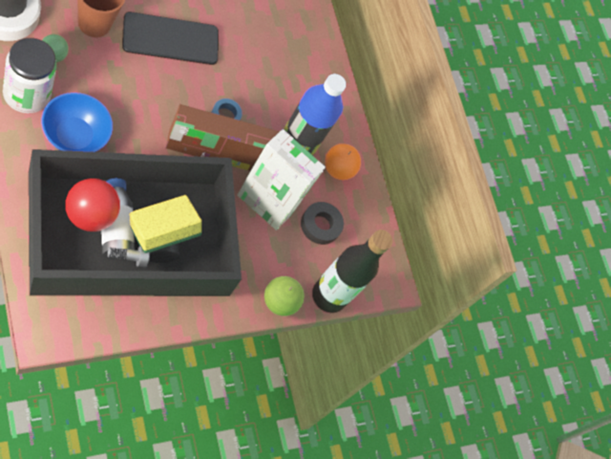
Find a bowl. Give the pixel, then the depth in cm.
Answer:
(76, 122), 168.6 cm

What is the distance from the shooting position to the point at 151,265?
1631 mm

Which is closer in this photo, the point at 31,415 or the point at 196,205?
the point at 196,205

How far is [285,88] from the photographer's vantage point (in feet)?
6.026

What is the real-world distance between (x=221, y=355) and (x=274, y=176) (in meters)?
1.047

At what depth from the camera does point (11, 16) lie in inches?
66.43

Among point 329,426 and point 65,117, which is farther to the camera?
point 329,426

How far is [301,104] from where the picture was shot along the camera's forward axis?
167.1 cm

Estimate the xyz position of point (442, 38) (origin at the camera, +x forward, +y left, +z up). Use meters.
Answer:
(3.178, -0.405, 0.564)

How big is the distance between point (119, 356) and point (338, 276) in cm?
34.3

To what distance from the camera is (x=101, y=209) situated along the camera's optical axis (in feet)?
5.029

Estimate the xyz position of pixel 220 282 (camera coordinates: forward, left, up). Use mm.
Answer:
(1591, 127, -79)

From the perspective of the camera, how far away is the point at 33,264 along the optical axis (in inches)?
59.09

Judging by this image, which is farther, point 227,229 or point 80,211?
point 227,229

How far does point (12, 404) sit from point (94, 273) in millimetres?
987

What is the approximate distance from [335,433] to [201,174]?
110.2 cm

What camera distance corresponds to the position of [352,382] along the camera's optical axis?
2.243m

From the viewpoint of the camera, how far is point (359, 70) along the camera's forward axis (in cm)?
204.3
